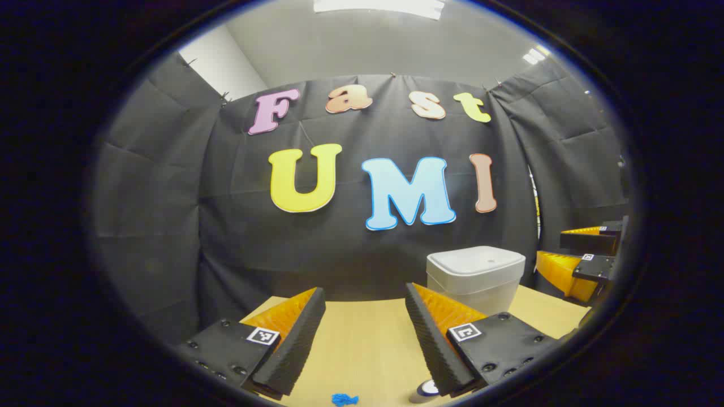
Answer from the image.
the surface at x=439, y=200 distance from viewpoint (centimetres): 62.1
the surface at x=356, y=172 depth estimate (centimetres): 63.2
depth reading for the surface at x=406, y=123 (centimetres): 64.5
estimated depth of the surface at x=403, y=234 (centimetres): 62.3
the surface at x=476, y=148 distance to camera (centimetres): 63.7
